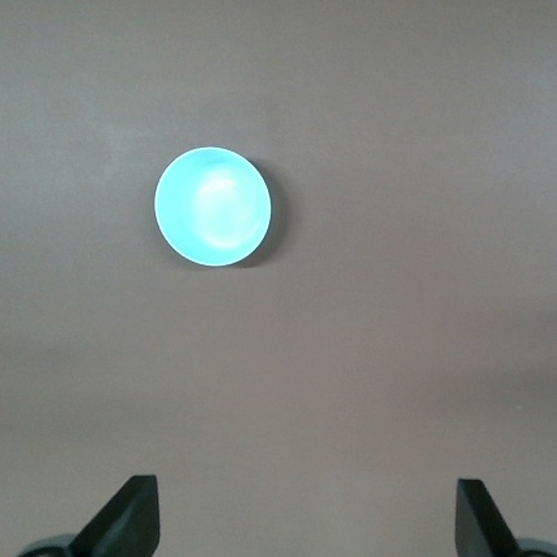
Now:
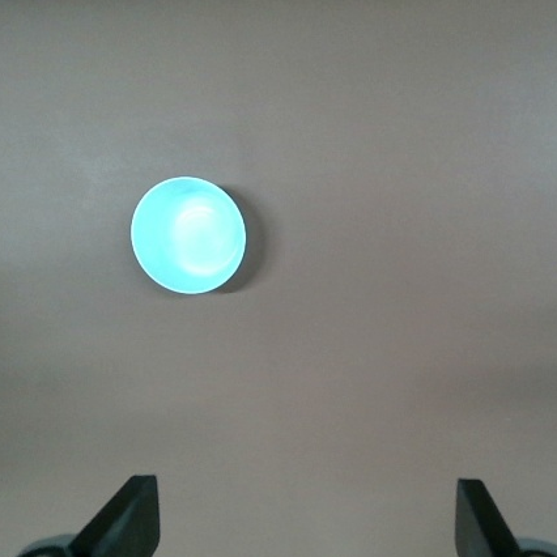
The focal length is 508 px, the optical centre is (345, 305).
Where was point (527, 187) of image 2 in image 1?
[553, 176]
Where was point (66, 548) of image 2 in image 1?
on the gripper
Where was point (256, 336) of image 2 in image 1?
[274, 312]
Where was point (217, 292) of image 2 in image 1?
[238, 266]
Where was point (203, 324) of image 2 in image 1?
[221, 298]
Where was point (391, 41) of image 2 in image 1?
[427, 21]
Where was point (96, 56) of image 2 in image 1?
[126, 19]
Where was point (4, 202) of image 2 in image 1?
[25, 163]
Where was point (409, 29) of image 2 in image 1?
[446, 10]
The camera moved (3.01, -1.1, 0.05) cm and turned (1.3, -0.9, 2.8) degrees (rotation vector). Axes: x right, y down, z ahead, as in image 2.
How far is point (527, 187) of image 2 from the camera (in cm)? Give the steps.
Match in image 1: (553, 176)
Lens distortion: small
Corrected for the turn = (553, 176) rotated by (-1.3, 0.9, -2.8) degrees = (555, 177)
Disparity in x = 555 − 527 = 28 px
Pixels from centre = 555 − 345 = 210 px
Depth = (focal length × move right − pixels from centre × move ahead) ÷ disparity = (508 × 3.01 − 210 × 0.05) ÷ 28 = (1529.08 − 10.5) ÷ 28 = 1518.58 ÷ 28 = 54.2 cm
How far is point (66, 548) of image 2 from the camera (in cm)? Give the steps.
Match in image 1: it moves with the camera, so can't triangulate
Estimated depth ≈ 11.2 cm
